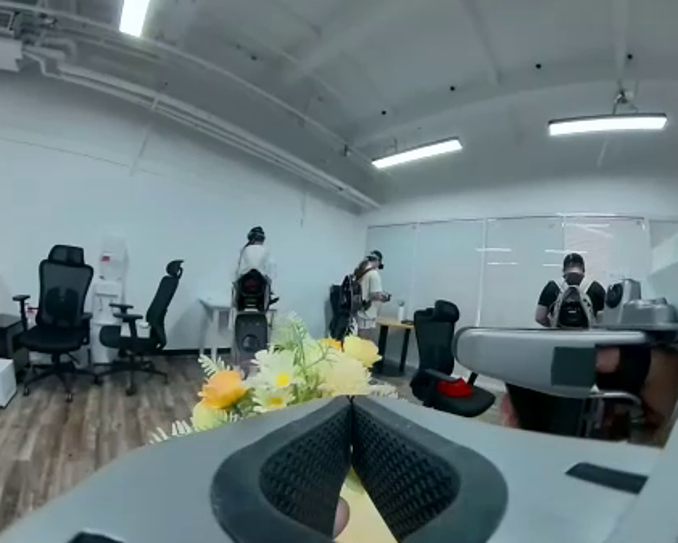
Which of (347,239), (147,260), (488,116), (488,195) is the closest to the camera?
(147,260)

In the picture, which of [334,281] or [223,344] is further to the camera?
[334,281]

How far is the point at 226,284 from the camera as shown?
135.34 inches

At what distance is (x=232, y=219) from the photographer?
349.1 cm

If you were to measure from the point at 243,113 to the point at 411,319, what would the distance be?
14.568ft

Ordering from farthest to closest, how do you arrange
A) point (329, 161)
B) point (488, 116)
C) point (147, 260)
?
point (329, 161), point (488, 116), point (147, 260)

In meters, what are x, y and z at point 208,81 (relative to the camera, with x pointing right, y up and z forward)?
(-1.862, 2.690, 2.758)

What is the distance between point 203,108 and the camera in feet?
9.397

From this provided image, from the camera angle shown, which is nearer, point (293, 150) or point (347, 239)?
point (293, 150)

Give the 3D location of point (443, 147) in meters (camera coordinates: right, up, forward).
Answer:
(1.376, 1.668, 2.904)

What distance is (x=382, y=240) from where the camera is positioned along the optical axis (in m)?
4.966

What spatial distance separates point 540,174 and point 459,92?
1.871 m

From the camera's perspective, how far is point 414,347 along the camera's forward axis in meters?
3.965

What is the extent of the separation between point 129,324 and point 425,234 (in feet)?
14.611

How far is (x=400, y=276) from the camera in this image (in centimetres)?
456.7

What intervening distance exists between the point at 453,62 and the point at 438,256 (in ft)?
9.954

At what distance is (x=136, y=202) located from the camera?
251.9 centimetres

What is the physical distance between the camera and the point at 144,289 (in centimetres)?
262.1

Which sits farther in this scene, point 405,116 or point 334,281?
point 334,281

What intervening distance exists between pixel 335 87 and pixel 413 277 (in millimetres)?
3461

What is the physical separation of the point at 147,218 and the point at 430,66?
4193mm

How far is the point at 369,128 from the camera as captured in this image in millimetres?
3995

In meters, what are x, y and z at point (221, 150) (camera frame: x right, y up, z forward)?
(-1.767, 1.813, 3.292)
